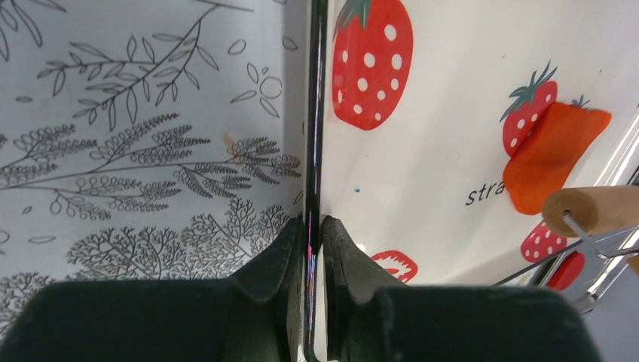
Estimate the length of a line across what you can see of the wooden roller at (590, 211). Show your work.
Actual size ≈ 2.8 cm
Opposite edges: (589, 187), (592, 234)
Size in pixels = √((592 − 589)² + (234 − 187)²) = 47 px
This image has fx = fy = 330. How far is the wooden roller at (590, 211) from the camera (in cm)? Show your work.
Distance = focal length × actual size ÷ size in pixels = 330 × 2.8 ÷ 47 = 19.7 cm
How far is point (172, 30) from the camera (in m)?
0.092
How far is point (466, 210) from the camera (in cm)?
22.5
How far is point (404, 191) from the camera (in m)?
0.182
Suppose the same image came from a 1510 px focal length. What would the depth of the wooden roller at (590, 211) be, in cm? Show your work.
Distance = focal length × actual size ÷ size in pixels = 1510 × 2.8 ÷ 47 = 90.0 cm
